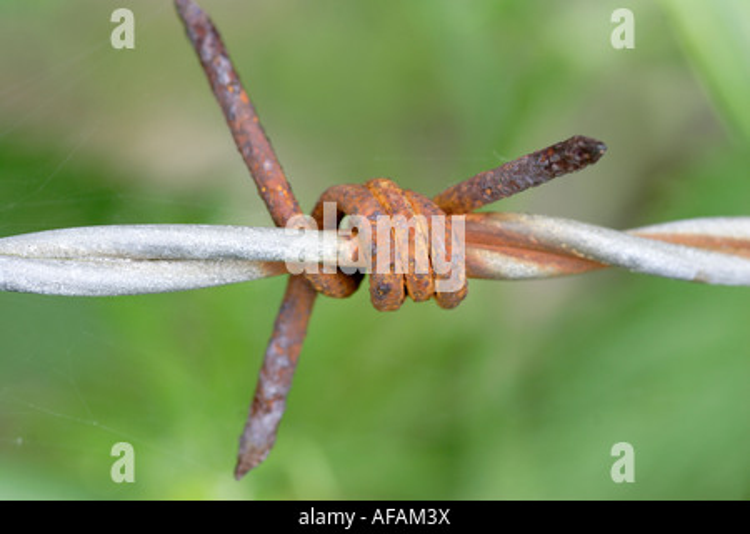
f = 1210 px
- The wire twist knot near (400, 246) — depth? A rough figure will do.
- 10 cm
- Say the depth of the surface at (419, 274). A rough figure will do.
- 10 cm
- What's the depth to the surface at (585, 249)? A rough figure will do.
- 10 cm
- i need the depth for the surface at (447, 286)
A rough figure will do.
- 10 cm
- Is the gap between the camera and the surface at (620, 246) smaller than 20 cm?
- yes
